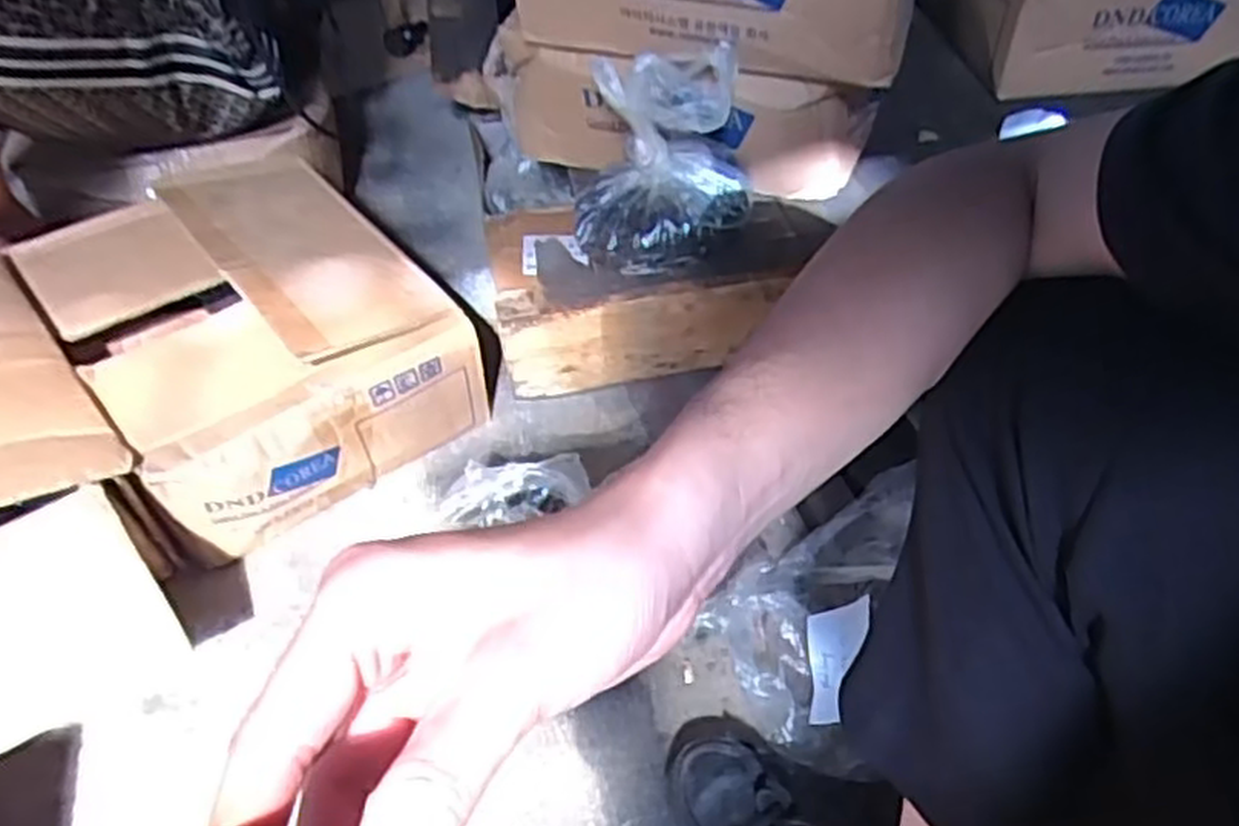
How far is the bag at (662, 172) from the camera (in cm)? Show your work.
Edge pixels: (656, 53), (656, 272)
True size ≈ 17.7 cm
Size in pixels = 272 - 53 = 219 px
Focal length ≈ 910 px
Depth = focal length × true size / size in pixels = 910 × 17.7 / 219 = 73.5 cm
